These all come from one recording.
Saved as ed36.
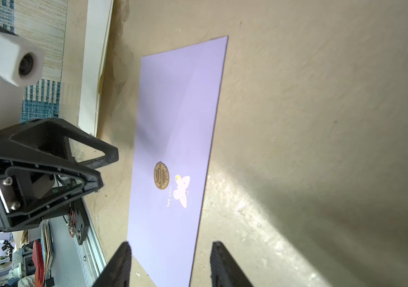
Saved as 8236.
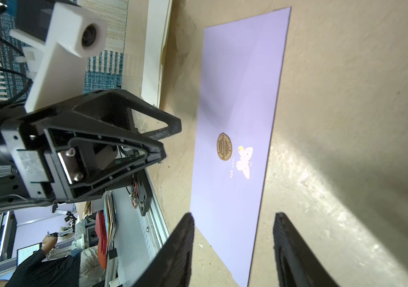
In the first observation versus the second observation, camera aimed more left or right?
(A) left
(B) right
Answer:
(B)
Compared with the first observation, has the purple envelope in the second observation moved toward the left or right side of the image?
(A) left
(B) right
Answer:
(B)
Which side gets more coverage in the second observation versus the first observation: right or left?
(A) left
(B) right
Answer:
(A)
